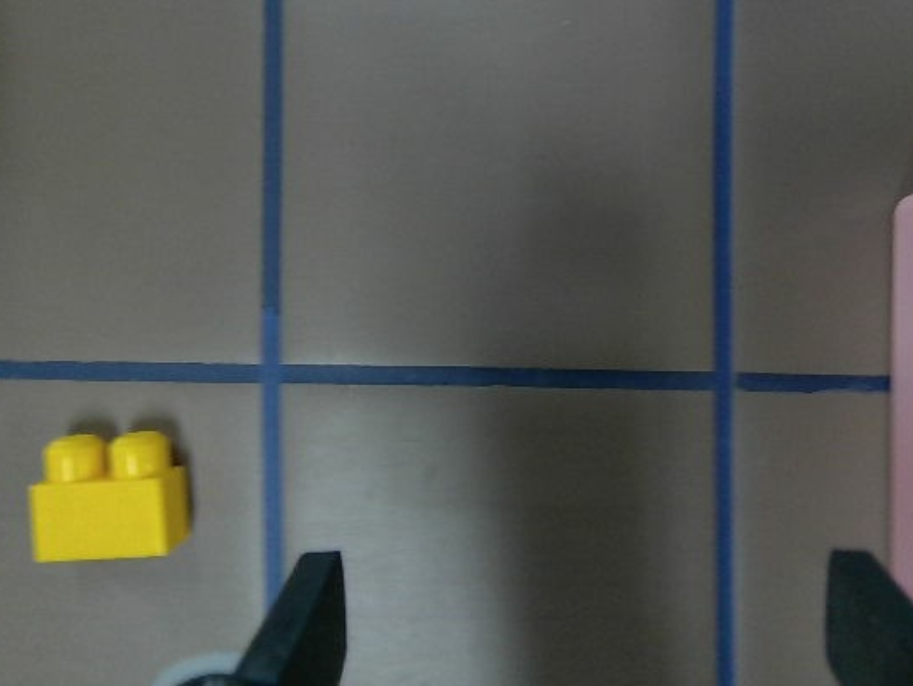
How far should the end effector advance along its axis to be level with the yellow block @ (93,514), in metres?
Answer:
0.211 metres.
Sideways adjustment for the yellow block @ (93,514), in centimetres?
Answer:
Left by 22.4 centimetres.
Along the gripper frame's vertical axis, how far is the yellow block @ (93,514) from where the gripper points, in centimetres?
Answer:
Down by 8.0 centimetres.
